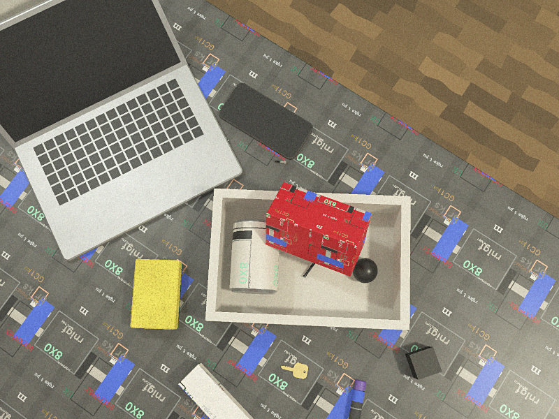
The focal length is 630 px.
Please report the distance between the lens and the spot at (165, 173). Report lengths in centimetres. Just the number.
103.4

how far away is the can @ (253, 259) from the camera in this shot
Report lengths in centimetres. Just the number.
94.0

Is the camera more than 49 cm away from the sponge @ (156, 294)? (yes/no)
yes

